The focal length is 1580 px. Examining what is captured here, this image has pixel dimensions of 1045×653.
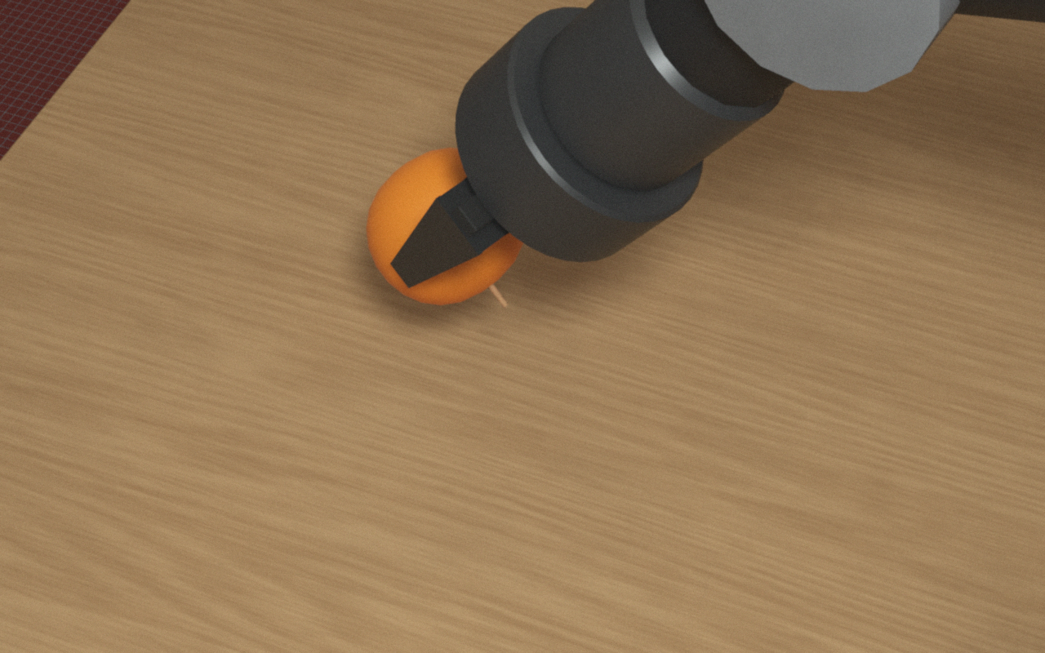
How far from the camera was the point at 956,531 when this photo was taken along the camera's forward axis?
639 millimetres

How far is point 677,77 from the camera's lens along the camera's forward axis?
1.560 feet

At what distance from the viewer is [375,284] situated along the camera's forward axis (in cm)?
71.3

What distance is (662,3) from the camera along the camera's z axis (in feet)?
1.543

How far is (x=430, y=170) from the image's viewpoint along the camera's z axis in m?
0.595

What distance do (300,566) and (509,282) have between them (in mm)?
170

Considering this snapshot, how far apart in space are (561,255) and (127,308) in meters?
0.245

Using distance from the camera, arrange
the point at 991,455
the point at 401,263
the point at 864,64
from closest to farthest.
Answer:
the point at 864,64 → the point at 401,263 → the point at 991,455

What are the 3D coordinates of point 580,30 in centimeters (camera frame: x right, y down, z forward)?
(1.8, -9.5, 50.3)

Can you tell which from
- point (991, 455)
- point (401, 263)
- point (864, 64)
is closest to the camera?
point (864, 64)

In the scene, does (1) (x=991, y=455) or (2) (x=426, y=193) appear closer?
(2) (x=426, y=193)

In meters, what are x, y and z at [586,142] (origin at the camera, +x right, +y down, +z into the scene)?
(0.021, -0.059, 0.508)

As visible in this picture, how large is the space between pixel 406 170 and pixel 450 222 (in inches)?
2.69

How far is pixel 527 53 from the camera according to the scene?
1.721 ft

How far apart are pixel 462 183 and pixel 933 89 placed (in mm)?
354

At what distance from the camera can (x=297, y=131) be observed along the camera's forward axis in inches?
30.43

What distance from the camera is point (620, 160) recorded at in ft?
1.666

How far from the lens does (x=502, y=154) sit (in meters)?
0.522

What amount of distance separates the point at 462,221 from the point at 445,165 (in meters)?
0.065

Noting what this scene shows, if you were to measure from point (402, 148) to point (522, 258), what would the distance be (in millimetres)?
91

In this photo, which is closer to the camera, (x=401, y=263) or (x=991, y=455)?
(x=401, y=263)

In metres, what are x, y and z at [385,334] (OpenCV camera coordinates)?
(-0.060, 0.003, 0.695)

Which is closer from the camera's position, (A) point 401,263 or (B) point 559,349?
(A) point 401,263
